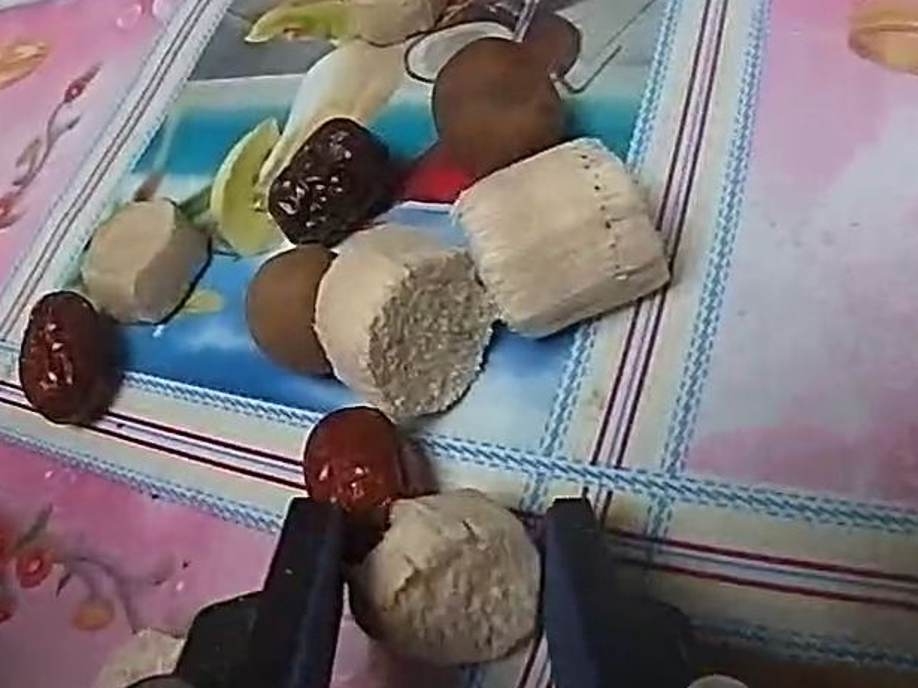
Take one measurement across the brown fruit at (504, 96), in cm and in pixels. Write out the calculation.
Actual size ≈ 2.2 cm
Edge pixels: (436, 126), (552, 77)
Apparent size = √((552 − 436)² + (126 − 77)²) = 126 px
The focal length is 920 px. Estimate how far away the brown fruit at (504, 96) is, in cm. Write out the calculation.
Depth = focal length × actual size / apparent size = 920 × 2.2 / 126 = 16.1 cm
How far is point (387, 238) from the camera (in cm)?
14.0
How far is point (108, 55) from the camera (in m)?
0.255
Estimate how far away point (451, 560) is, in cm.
11.4
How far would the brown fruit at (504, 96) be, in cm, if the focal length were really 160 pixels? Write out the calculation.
Depth = focal length × actual size / apparent size = 160 × 2.2 / 126 = 2.8 cm
